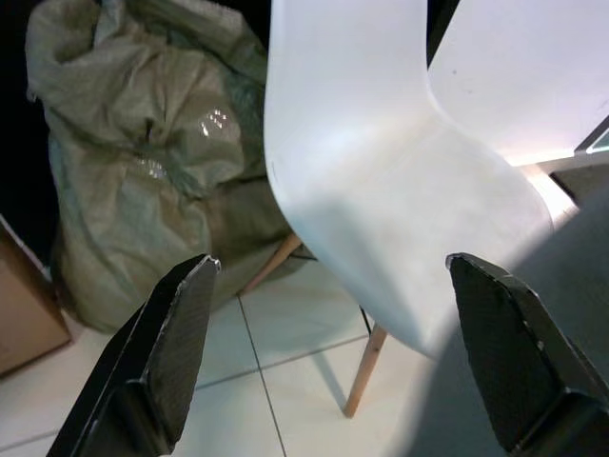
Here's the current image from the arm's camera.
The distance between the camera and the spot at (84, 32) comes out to fifty-one centimetres.
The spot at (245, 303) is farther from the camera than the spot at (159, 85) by forty-two centimetres.
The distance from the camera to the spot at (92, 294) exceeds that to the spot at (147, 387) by sixty-seven centimetres.
